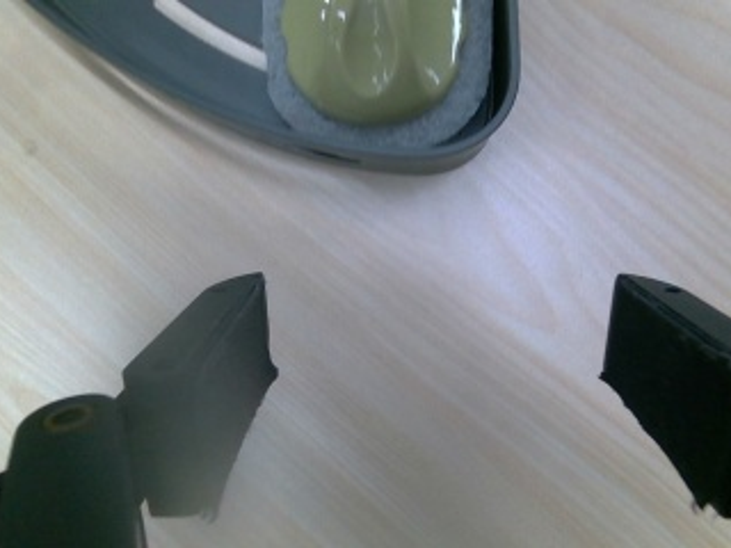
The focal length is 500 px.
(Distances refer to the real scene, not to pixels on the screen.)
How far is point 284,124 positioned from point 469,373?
0.123 metres

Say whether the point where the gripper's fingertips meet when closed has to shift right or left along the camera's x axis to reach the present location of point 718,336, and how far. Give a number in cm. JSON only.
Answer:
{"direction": "right", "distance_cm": 3.7}

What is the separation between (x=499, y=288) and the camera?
198 mm

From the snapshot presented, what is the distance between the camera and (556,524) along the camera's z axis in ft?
0.663

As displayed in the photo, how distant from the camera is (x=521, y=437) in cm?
20.1

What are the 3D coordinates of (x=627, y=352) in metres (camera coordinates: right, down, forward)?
(0.049, 0.015, 0.090)

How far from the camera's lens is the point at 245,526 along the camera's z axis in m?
0.211

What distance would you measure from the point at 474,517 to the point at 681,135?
0.581 feet

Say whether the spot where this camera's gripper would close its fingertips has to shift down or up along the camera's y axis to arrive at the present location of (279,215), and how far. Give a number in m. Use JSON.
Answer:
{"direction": "up", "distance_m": 0.030}

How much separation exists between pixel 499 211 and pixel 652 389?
0.122 meters

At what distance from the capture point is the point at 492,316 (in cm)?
19.9

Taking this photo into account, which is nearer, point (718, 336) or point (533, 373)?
point (718, 336)

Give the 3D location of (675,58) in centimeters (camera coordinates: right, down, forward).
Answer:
(12.3, -8.6, 18.8)

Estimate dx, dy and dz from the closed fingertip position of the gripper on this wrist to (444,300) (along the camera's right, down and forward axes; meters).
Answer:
(0.017, 0.004, 0.088)

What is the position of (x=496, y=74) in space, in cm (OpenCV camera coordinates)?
(4.6, -7.0, 17.1)

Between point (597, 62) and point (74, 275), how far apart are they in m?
0.228

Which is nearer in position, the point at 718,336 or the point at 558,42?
the point at 718,336

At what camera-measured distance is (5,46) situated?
20.8cm

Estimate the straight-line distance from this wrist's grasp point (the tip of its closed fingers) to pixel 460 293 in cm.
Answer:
9.1

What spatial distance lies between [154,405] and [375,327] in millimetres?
139

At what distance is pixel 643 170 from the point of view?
7.55 inches

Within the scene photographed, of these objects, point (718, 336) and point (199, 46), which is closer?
point (718, 336)

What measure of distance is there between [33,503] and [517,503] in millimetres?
193

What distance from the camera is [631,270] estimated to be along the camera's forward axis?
0.194m

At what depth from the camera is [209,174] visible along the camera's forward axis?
20.4 centimetres
